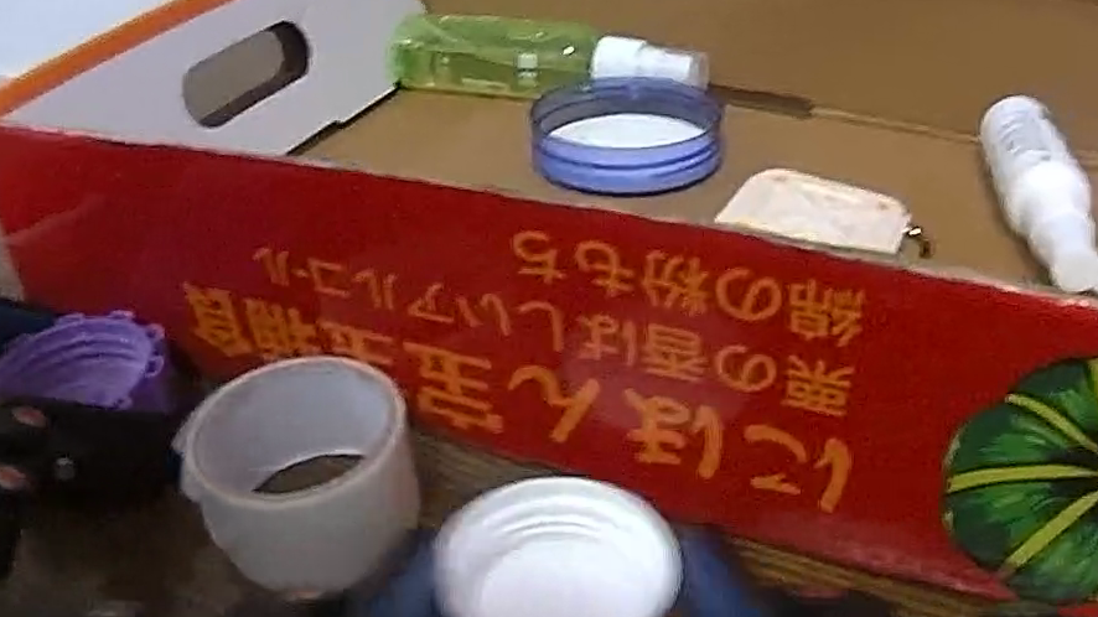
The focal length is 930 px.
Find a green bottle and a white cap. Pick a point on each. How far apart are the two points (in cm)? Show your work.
Green bottle: at (488, 56), depth ≈ 35.5 cm
White cap: at (620, 56), depth ≈ 33.9 cm
Offset across the image ≈ 5.2 cm
Depth offset = 35.5 - 33.9 = 1.6 cm
Distance = sqrt(offset across the image^2 + depth offset^2) = sqrt(5.2^2 + 1.6^2) = 5.4 cm
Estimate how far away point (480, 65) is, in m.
0.359
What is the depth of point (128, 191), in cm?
19.3
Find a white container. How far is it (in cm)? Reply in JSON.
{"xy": [558, 576], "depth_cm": 13.5}
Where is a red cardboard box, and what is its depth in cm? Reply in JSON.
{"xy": [221, 169], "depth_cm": 17.4}
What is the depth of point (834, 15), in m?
0.323
